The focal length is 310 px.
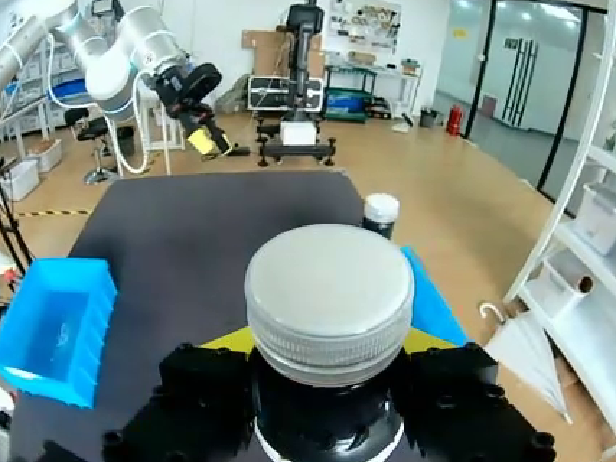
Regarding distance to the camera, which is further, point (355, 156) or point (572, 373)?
point (355, 156)

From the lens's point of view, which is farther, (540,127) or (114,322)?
(540,127)

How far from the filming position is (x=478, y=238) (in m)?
1.96

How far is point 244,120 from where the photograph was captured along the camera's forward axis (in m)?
3.54

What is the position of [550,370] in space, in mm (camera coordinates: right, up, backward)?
(1057, -657, -941)

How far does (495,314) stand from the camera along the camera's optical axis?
4.606ft

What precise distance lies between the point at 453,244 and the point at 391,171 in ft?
3.52

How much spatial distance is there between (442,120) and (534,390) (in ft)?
13.77

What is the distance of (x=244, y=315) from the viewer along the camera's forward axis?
451 millimetres

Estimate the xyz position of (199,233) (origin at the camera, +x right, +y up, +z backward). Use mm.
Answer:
(-223, -6, -603)

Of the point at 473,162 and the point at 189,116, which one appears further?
the point at 473,162

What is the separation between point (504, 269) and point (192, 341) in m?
1.94

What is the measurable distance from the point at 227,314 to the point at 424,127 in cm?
431.5

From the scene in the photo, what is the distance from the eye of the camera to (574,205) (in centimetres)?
210.7

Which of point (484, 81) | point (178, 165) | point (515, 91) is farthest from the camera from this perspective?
point (484, 81)

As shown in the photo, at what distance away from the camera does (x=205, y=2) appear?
9.954ft

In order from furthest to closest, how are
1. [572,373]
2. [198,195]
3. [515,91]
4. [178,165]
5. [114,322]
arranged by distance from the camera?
[515,91], [178,165], [572,373], [198,195], [114,322]

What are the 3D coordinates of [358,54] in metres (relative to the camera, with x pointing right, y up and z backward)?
(0.683, 2.583, -3.885)

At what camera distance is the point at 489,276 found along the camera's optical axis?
1639 mm

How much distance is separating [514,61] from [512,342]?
11.503ft

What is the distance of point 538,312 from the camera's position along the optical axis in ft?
3.83

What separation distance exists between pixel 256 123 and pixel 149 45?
3.15 metres

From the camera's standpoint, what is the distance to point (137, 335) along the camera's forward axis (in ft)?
1.26
